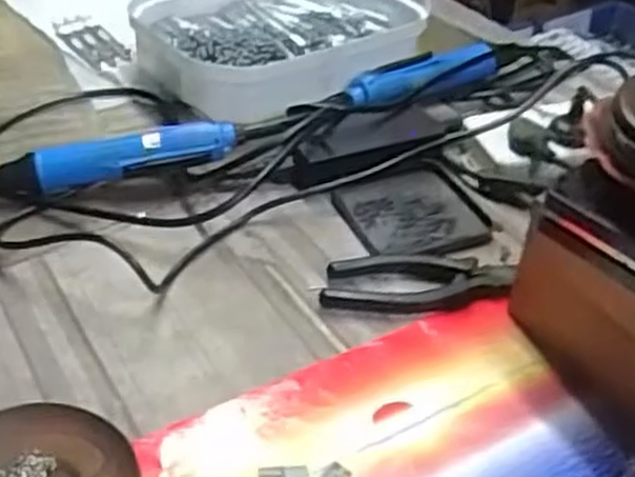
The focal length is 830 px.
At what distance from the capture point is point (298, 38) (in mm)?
832

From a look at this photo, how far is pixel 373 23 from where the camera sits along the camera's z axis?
880 mm

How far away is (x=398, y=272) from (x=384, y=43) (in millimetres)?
272

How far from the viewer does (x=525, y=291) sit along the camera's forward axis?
0.583m

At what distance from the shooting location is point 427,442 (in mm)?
510

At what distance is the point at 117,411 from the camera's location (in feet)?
1.659

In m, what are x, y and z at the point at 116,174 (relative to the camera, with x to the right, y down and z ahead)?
(-0.165, -0.053, 0.666)

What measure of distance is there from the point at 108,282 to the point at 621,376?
35.0 cm

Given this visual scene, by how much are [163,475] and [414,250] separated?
267 mm

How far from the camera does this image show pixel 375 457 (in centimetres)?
49.6

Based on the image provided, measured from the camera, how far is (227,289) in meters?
0.604

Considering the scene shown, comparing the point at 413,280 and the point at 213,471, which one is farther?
the point at 413,280

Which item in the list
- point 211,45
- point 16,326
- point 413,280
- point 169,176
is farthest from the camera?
point 211,45

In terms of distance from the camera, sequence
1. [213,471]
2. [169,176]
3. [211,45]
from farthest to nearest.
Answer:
[211,45] > [169,176] > [213,471]

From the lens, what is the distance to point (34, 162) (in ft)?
2.145

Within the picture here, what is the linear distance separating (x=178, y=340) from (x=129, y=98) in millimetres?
332

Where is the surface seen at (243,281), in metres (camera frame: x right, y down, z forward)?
(-0.055, 0.032, 0.613)

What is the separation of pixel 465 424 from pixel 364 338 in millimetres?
89

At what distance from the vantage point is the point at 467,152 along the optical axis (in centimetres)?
74.6

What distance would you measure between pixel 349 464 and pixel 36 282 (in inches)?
10.42

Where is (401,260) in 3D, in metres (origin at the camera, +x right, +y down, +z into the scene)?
(0.061, 0.016, 0.628)

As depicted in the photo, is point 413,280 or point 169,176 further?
point 169,176
